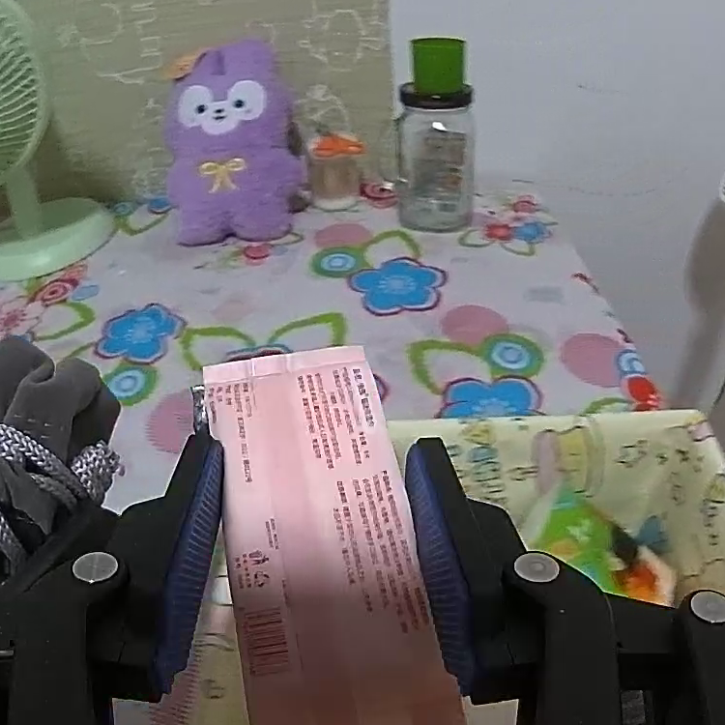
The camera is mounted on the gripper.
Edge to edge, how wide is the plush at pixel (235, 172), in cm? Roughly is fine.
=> Around 13 centimeters across.
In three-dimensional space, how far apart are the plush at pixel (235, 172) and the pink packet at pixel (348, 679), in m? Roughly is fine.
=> ~0.52 meters
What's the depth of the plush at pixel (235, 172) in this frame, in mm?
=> Depth: 569 millimeters.
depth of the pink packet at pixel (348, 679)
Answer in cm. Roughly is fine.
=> Roughly 9 centimeters from the viewpoint.
